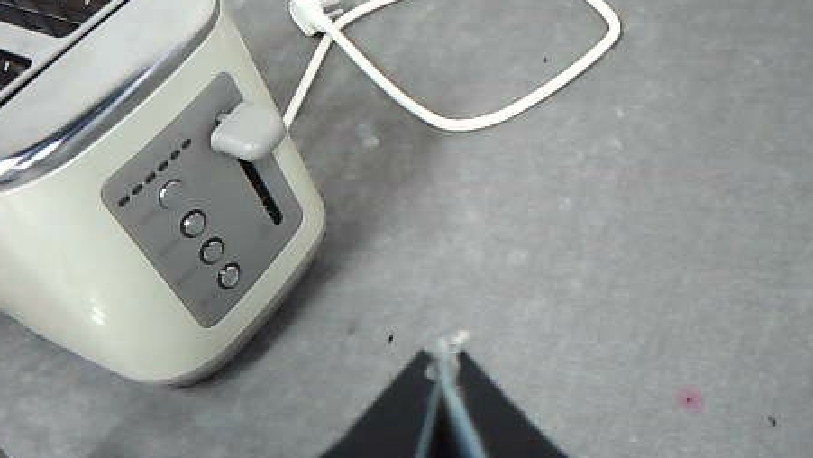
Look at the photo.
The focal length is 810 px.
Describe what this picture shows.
A cream toaster with a grey control panel sits on a mottled grey surface beside its white cord, with the dark tips of a gripper at the bottom edge.
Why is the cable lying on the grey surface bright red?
The cable isn't red; it is white.
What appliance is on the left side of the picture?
A toaster
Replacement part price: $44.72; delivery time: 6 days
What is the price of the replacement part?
$44.72
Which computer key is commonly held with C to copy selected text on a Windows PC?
The Ctrl key is held while pressing C to copy selected text.
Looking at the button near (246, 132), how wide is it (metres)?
roughly 0.031 m
